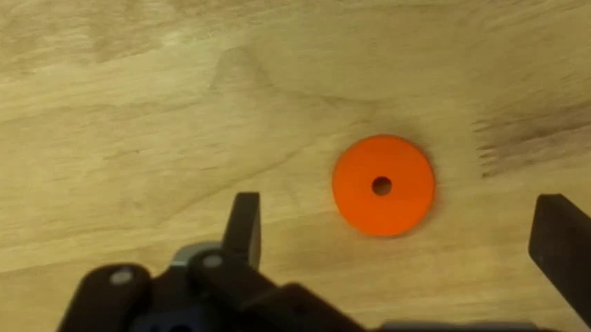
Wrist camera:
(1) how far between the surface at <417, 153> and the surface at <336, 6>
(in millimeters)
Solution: 65 millimetres
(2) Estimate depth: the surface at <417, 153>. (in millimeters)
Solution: 188 millimetres
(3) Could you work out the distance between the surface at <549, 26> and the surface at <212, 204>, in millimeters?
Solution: 144 millimetres
